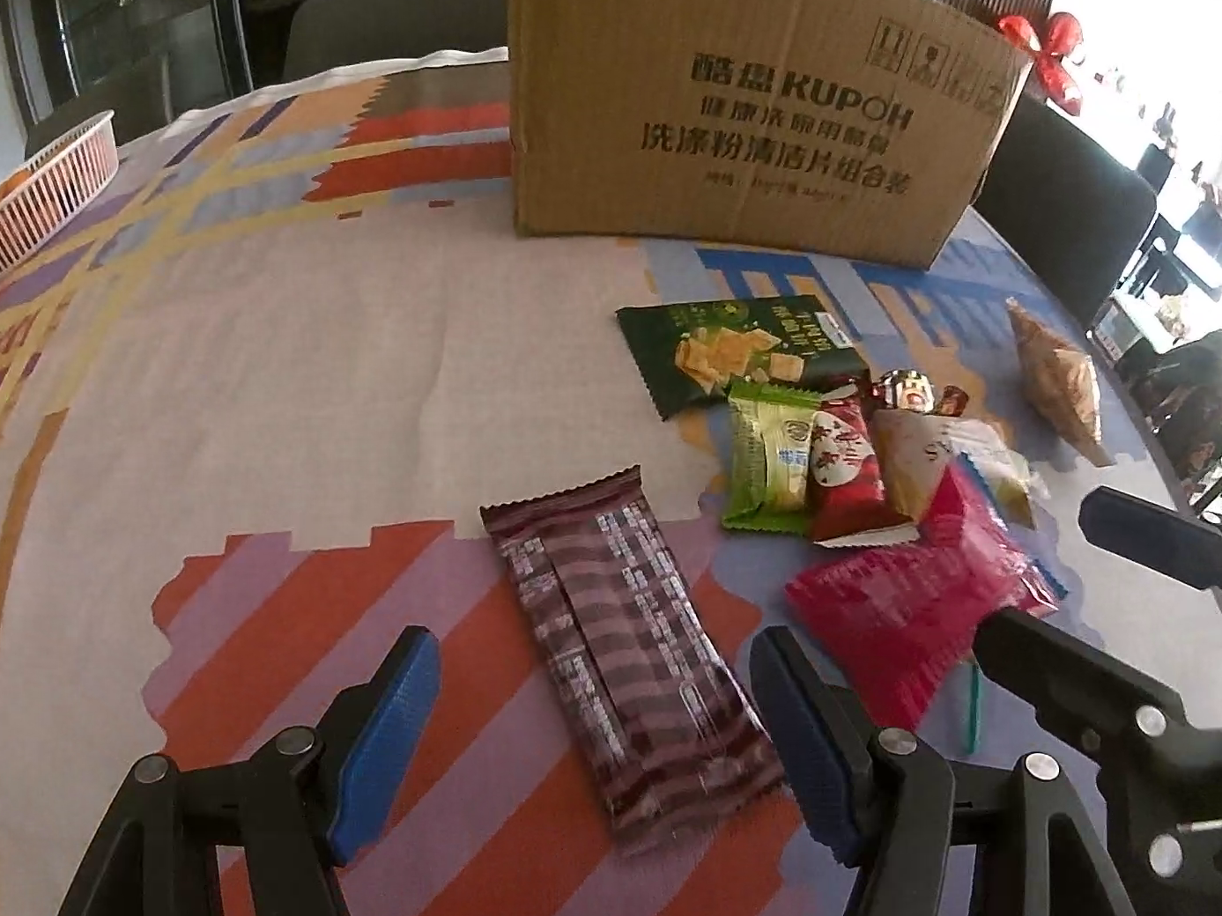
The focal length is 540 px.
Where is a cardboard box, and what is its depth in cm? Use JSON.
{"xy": [707, 84], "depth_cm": 16.1}
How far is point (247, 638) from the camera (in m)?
0.125
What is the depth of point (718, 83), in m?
0.161
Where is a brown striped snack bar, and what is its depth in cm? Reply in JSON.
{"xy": [672, 740], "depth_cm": 11.6}
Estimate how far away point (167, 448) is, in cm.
15.5
